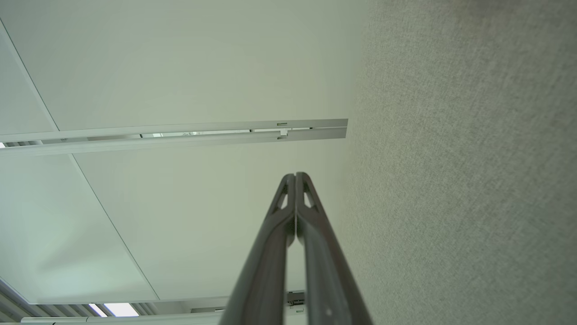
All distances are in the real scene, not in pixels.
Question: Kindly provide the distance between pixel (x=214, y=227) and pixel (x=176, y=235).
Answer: Just about 19.1 cm.

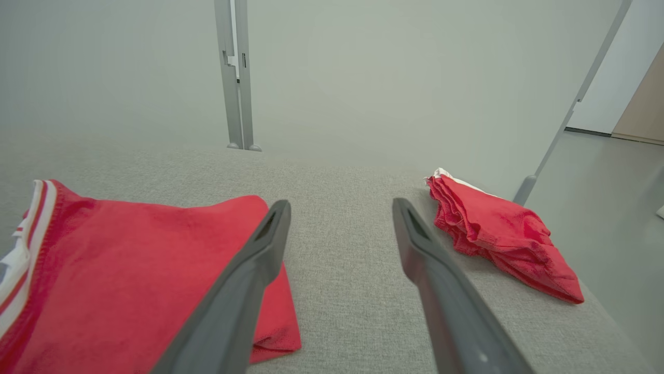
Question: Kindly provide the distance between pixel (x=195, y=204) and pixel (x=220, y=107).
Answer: Just about 55.0 cm.

